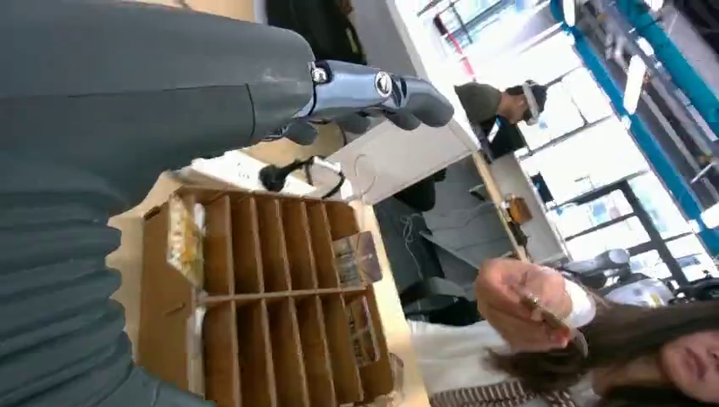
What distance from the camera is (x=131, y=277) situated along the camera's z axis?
1.013ft

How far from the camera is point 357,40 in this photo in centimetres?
87.9

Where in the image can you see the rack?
(272, 297)
